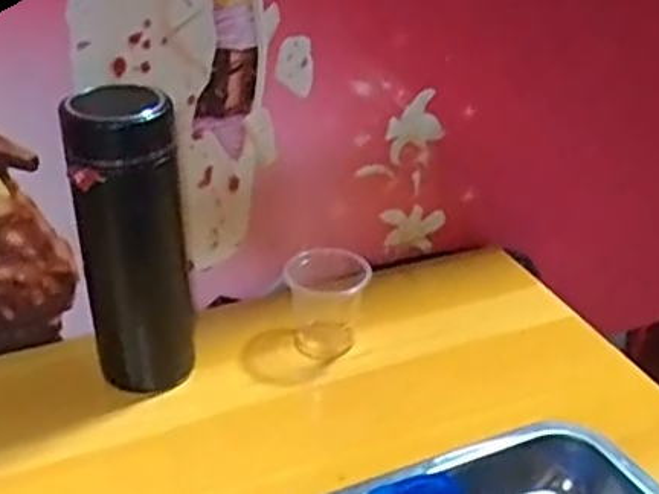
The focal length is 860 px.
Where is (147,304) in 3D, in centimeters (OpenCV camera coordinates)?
(-13.5, 4.3, 64.8)

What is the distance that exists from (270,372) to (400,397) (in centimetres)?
10.4

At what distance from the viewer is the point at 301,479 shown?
573 mm

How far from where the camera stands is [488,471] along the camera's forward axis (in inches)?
23.06

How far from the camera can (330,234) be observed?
0.812 m

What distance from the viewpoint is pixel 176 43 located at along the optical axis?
68.1cm

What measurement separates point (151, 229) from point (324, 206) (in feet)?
0.704

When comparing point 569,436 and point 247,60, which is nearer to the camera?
point 569,436

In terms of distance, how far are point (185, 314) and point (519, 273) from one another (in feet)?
1.104

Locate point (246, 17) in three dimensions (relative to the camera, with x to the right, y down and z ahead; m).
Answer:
(-0.067, -0.185, 0.701)

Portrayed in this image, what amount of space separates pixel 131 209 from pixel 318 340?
0.197 meters

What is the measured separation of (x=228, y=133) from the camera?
0.724 m

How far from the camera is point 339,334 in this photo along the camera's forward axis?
2.388 ft

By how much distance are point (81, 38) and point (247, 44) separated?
0.132 meters

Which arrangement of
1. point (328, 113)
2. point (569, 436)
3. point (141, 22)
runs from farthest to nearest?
point (328, 113) > point (141, 22) > point (569, 436)

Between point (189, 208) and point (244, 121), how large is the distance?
0.287ft

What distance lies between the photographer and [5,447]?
2.049ft

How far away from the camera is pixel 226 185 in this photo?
743mm

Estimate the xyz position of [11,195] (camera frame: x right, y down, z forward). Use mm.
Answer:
(-240, -39, 662)

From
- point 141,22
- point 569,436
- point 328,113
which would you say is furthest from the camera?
point 328,113

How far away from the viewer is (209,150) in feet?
2.380

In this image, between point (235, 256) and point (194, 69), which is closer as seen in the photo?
point (194, 69)

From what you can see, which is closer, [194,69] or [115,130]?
[115,130]
